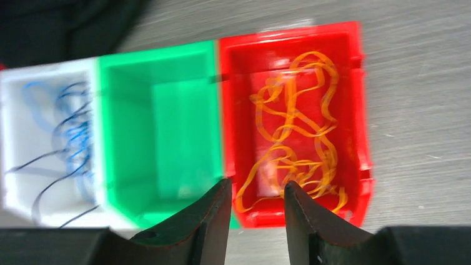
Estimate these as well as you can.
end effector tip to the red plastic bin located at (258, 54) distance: 14.8 centimeters
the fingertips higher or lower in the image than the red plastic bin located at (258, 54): lower
